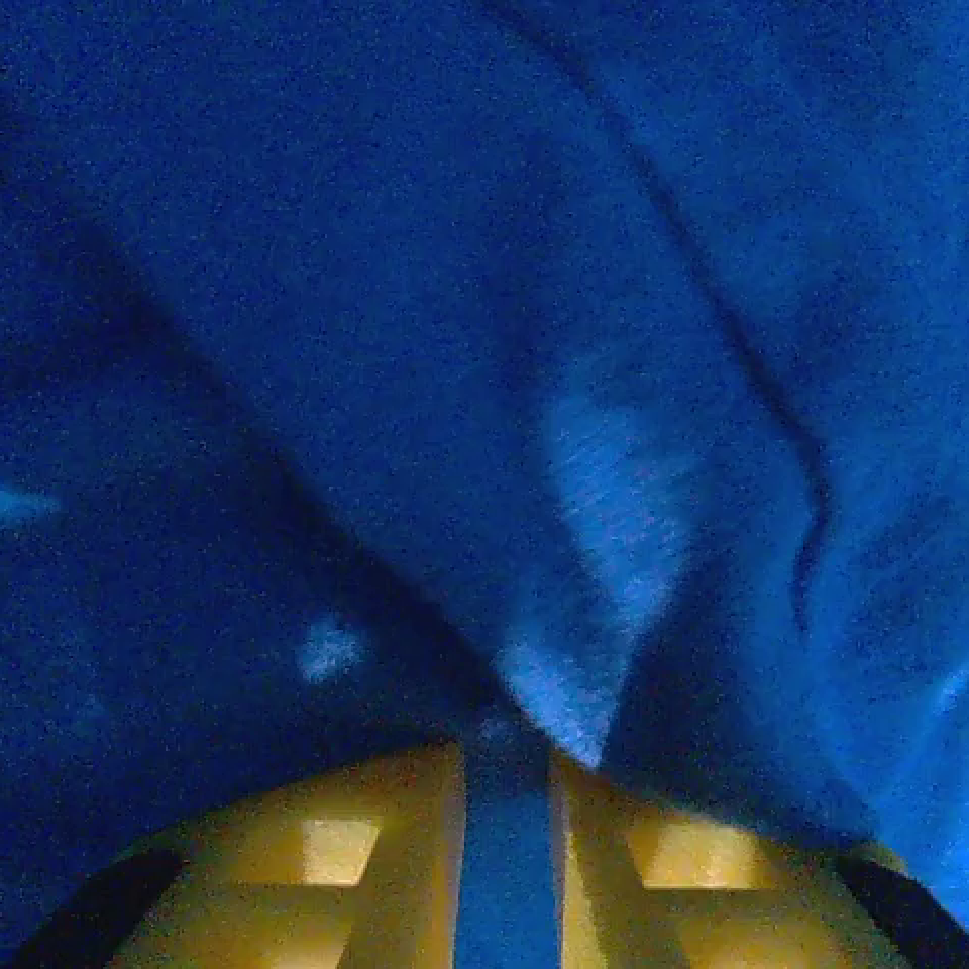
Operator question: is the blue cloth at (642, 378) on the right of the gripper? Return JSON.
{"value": true}
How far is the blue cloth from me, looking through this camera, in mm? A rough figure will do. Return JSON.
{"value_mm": 74}
